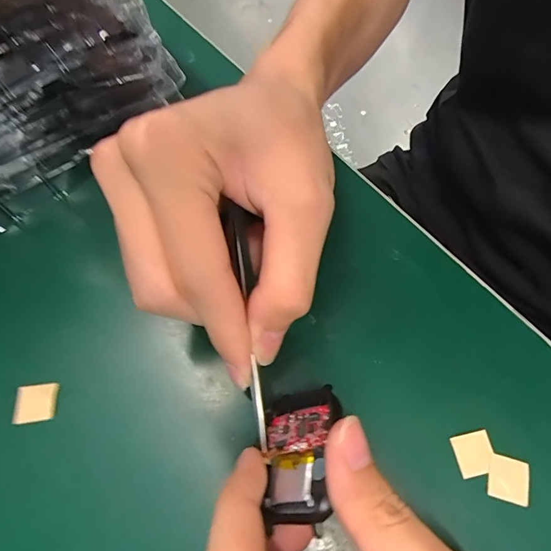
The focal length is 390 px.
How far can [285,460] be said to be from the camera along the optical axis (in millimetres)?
146

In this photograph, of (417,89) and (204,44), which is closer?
(204,44)

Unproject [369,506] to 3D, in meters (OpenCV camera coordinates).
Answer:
(0.028, 0.069, 0.116)

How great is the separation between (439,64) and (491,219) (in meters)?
0.302

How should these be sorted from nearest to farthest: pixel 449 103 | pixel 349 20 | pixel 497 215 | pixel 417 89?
pixel 349 20 < pixel 497 215 < pixel 449 103 < pixel 417 89

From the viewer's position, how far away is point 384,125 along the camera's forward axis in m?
0.559

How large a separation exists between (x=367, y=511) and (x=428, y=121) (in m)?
0.419

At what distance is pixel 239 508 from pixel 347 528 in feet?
0.107

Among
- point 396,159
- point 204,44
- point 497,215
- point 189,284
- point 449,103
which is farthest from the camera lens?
point 396,159

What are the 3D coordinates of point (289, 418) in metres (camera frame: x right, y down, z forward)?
(0.006, 0.056, 0.155)

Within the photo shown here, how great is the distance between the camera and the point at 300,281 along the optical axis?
148 mm

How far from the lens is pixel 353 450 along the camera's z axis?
0.126 m

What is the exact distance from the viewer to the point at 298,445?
14.5cm

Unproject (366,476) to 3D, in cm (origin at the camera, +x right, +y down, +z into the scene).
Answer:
(2.9, 6.3, 12.2)

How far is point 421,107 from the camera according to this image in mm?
556

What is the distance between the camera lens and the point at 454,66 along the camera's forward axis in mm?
537

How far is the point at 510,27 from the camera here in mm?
263

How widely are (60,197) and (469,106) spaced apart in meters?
0.325

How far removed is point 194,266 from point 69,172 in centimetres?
12.9

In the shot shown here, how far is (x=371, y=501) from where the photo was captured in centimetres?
11.7

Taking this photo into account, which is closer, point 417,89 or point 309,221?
point 309,221

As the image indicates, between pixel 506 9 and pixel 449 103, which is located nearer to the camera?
pixel 506 9

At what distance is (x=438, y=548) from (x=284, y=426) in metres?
0.065
